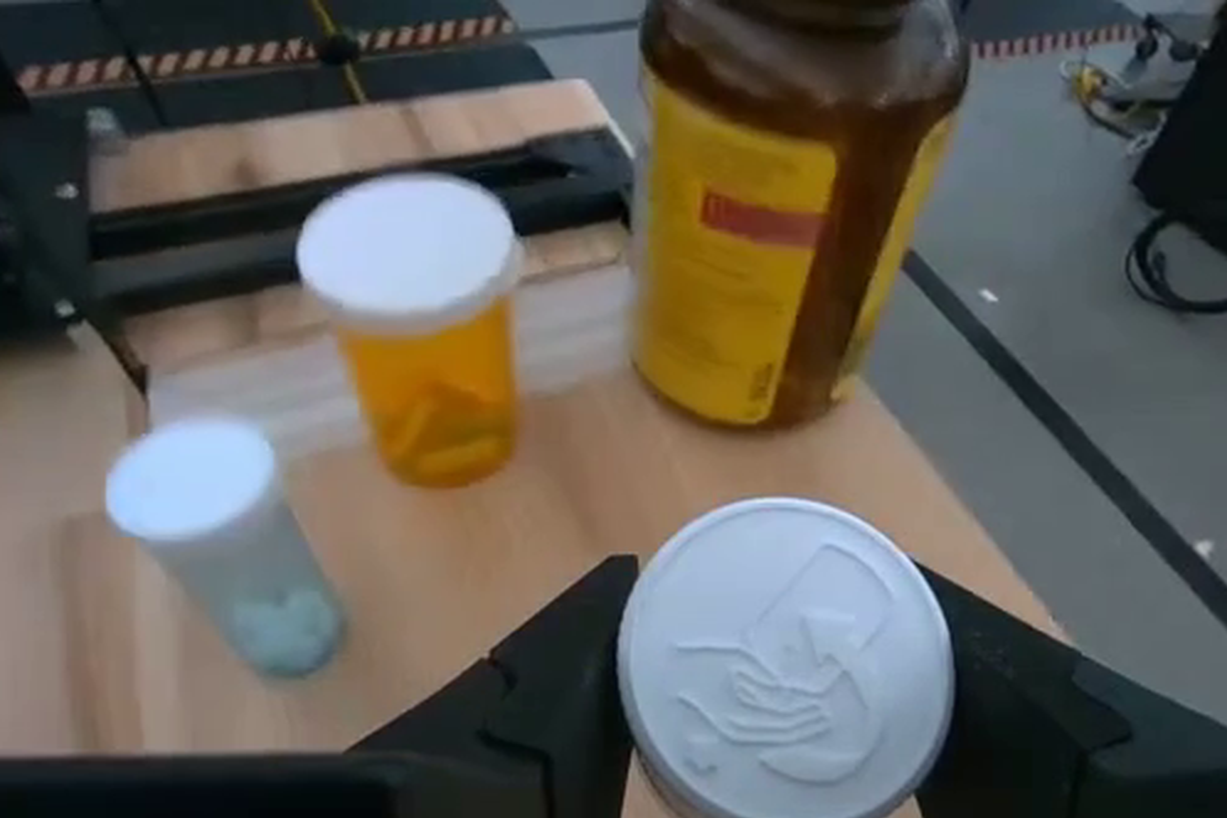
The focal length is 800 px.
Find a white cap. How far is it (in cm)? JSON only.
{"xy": [787, 666], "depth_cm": 7.4}
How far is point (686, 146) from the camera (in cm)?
16.7
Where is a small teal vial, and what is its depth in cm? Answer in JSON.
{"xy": [220, 533], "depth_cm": 13.1}
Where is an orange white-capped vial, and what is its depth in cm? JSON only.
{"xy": [415, 321], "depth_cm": 16.0}
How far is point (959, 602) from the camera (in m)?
0.089
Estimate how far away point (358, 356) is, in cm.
17.3
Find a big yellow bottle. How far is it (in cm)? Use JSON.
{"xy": [799, 200], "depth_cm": 16.5}
